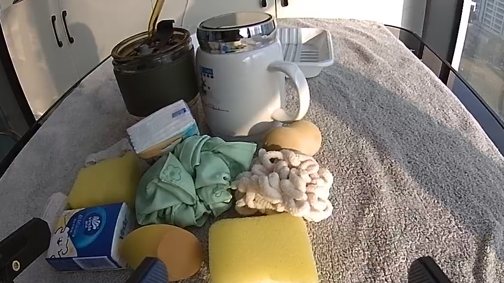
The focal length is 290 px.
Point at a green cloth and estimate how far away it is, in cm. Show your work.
Location: (186, 185)
Endpoints: (192, 225), (198, 135)
Apparent size = √((198 - 192)² + (225 - 135)²) = 90 px
True size ≈ 6.8 cm
Distance from the camera = focal length × true size / apparent size = 290 × 6.8 / 90 = 21.9 cm
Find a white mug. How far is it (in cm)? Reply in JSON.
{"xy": [242, 86], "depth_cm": 25.4}
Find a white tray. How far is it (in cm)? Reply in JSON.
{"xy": [308, 47], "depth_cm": 50.7}
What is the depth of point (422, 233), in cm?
21.1
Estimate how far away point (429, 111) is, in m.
0.343
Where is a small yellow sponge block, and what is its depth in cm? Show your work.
Location: (258, 256)
Endpoints: (209, 258), (313, 255)
Apparent size = √((313 - 209)² + (258 - 255)²) = 104 px
True size ≈ 6.5 cm
Distance from the camera = focal length × true size / apparent size = 290 × 6.5 / 104 = 18.1 cm
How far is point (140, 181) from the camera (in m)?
0.215
